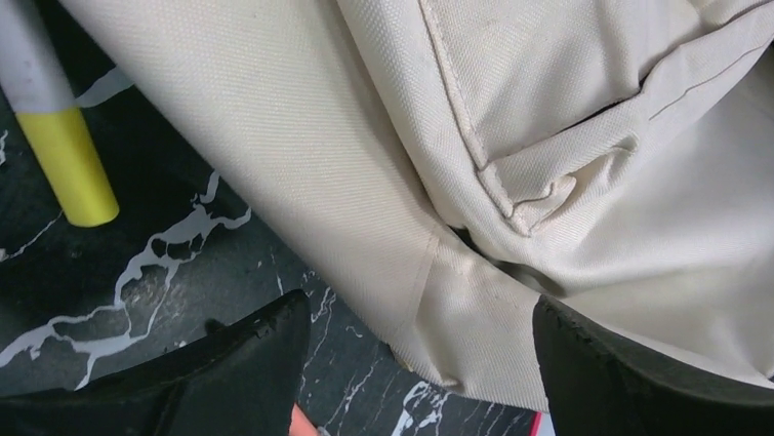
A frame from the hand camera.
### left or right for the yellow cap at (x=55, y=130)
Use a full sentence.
To bring the tool in line with the yellow cap at (x=55, y=130), nudge it left.

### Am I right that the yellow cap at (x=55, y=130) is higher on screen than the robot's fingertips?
Yes.

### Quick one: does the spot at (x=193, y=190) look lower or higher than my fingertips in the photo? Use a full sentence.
The spot at (x=193, y=190) is higher in the photo.

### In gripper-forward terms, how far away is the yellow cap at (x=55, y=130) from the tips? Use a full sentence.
To be level with the yellow cap at (x=55, y=130), the gripper must still advance 1.1 centimetres.

